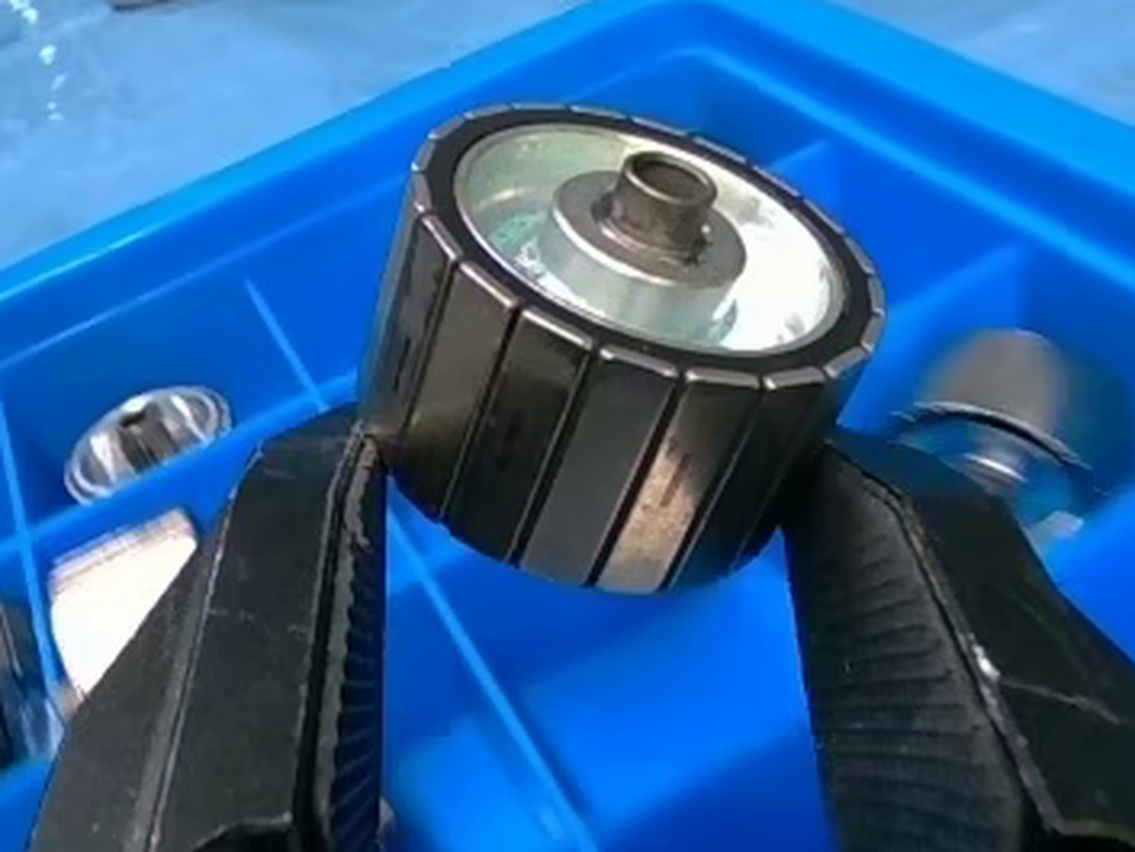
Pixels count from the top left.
the ribbed silver metal roller seen at (625, 326) grip opening (centimeters): 3.2
